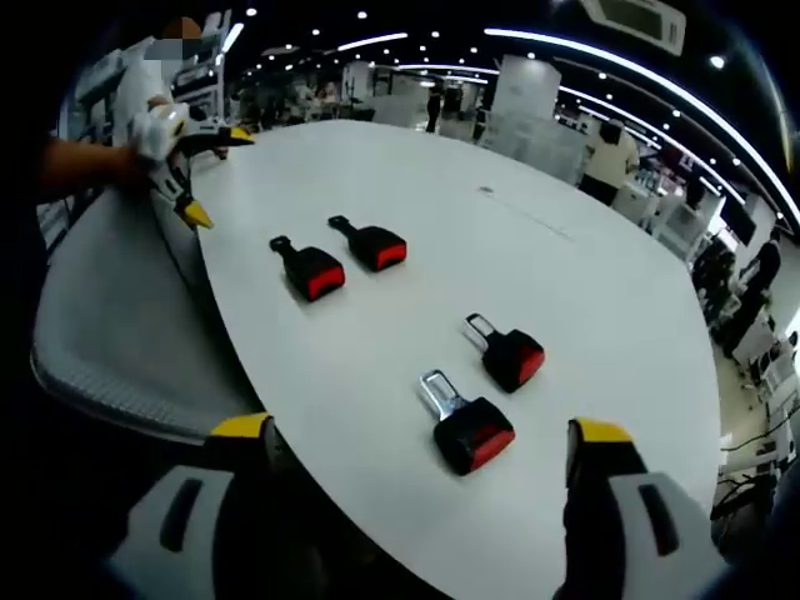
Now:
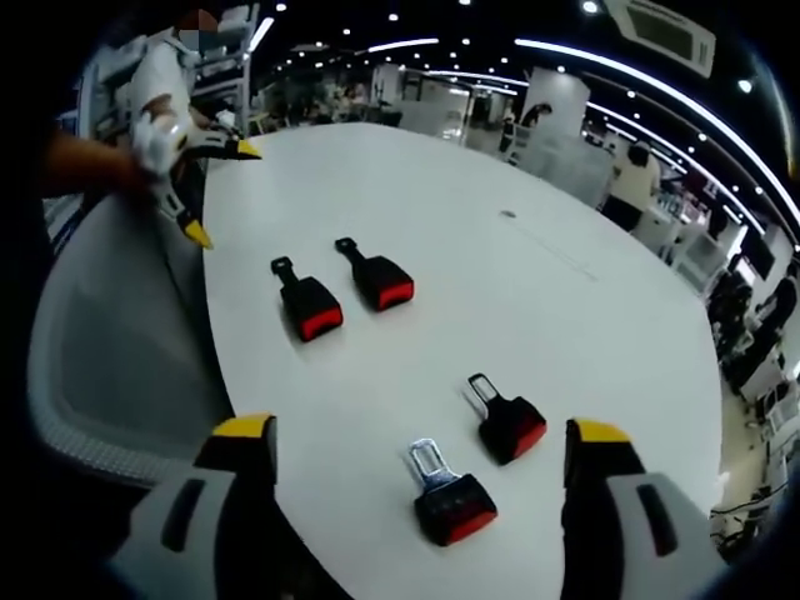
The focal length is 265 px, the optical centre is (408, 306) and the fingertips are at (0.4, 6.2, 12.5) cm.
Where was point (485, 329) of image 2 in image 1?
[476, 280]
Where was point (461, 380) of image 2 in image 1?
[459, 320]
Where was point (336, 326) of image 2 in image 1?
[339, 286]
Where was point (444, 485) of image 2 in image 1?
[458, 410]
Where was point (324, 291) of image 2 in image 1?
[325, 255]
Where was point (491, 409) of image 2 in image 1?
[491, 343]
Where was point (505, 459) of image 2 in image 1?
[511, 388]
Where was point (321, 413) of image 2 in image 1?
[331, 360]
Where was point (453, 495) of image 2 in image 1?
[469, 419]
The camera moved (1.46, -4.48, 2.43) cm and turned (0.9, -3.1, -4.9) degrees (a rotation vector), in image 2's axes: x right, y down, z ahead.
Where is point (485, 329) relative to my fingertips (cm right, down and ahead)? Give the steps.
Match in image 1: (476, 280)
Lens distortion: small
With the camera's turn undone = (476, 280) rotated by (-0.9, 3.1, 4.9) degrees = (493, 290)
Shift in y = 290 - 329 = -39 px
Pixels from centre = 290 - 306 = -16 px
Depth = (focal length * move down - pixels from centre * move ahead) / shift = (265 * (-4.48) - (-16) * 2.43) / (-39) = (-1187.2 - (-38.88)) / (-39) = -1148.32 / (-39) = 29.4 cm
Right of the camera ~ 8.9 cm
Down from the camera ~ 2.7 cm
From the fingertips = (right, down, depth) - fingertips = (8.9, 2.7, 29.4) - (0.4, 6.2, 12.5) = (8.5, -3.5, 16.9) cm
Would closing now pinch that exact spot? no
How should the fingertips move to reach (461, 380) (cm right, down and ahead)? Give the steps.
Match in image 1: (459, 320)
Lens distortion: small
With the camera's turn undone = (459, 320) rotated by (-0.9, 3.1, 4.9) degrees = (472, 329)
Shift in y = 329 - 380 = -51 px
Pixels from centre = 329 - 306 = 23 px
Depth = (focal length * move down - pixels from centre * move ahead) / shift = (265 * (-4.48) - 23 * 2.43) / (-51) = (-1187.2 - 55.89) / (-51) = -1243.09 / (-51) = 24.4 cm
Right of the camera ~ 5.2 cm
Down from the camera ~ 7.2 cm
From the fingertips = (right, down, depth) - fingertips = (5.2, 7.2, 24.4) - (0.4, 6.2, 12.5) = (4.8, 1.0, 11.9) cm
Would closing now pinch that exact spot? no
